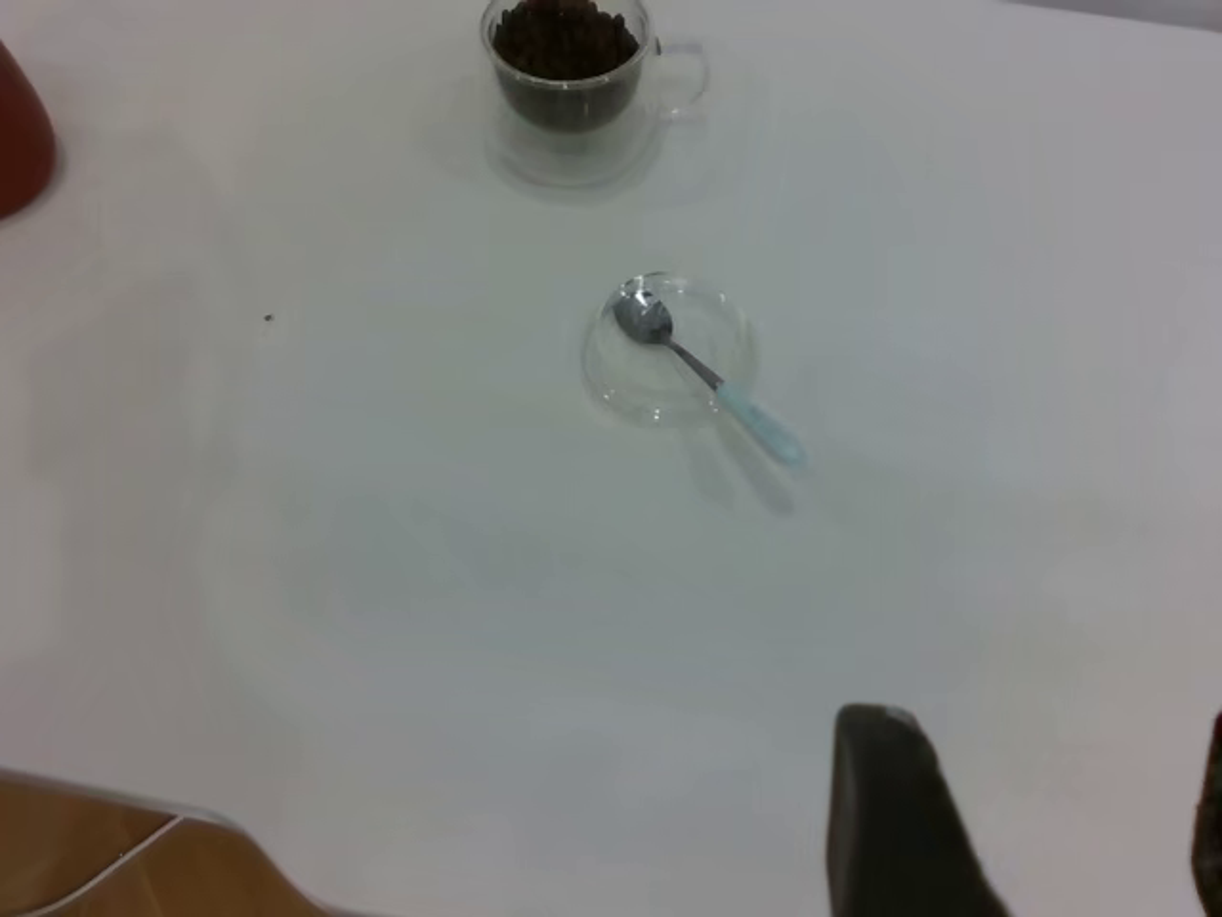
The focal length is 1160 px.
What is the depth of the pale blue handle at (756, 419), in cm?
56.5
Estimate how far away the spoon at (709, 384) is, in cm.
59.5
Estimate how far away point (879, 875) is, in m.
0.090
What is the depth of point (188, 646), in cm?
49.1
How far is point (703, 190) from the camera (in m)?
0.629
